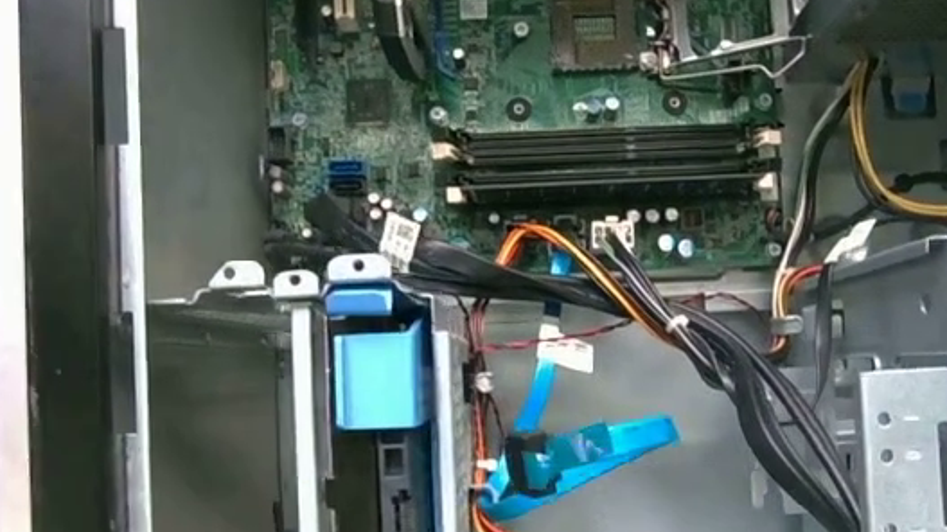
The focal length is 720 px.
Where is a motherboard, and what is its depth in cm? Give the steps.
Location: (471, 53)
Edge pixels: (270, 88), (777, 88)
Size in pixels = 777 - 270 = 507 px
Physical size: about 24.2 cm
Distance from the camera = focal length * physical size / size in pixels = 720 * 24.2 / 507 = 34.4 cm
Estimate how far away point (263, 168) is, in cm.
32.5
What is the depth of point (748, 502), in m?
0.35
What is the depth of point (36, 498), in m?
0.18
